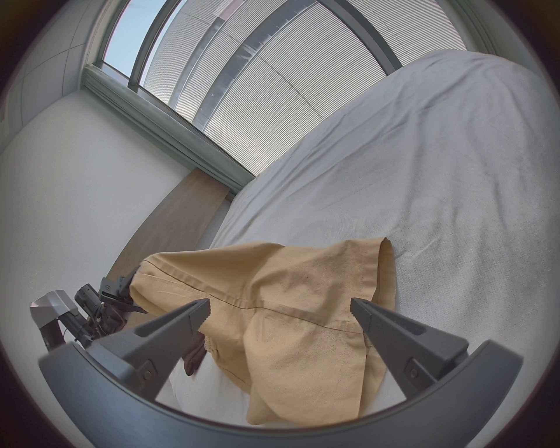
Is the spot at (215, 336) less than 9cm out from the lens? no
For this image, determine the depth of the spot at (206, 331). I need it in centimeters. 17.6cm, roughly.
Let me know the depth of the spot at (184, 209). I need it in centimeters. I'd say 103.0cm.
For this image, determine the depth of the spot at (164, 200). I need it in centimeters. 94.5cm.
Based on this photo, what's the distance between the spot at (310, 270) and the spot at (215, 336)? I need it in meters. They're about 0.168m apart.
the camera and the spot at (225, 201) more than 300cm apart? no
